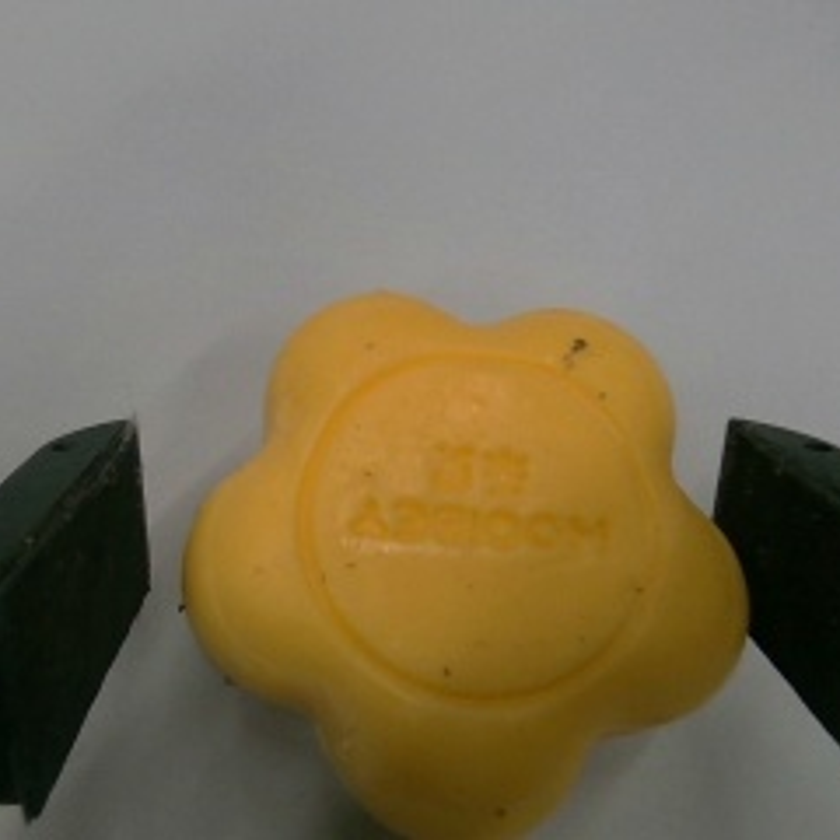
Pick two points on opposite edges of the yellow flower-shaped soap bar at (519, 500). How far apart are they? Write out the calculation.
Physical size ≈ 5.9 cm
Edge pixels: (260, 692), (668, 390)
Size in pixels = sqrt((668 - 260)^2 + (692 - 390)^2) = 508 px
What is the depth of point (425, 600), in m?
0.079
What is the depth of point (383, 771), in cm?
7.8
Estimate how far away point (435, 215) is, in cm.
13.6
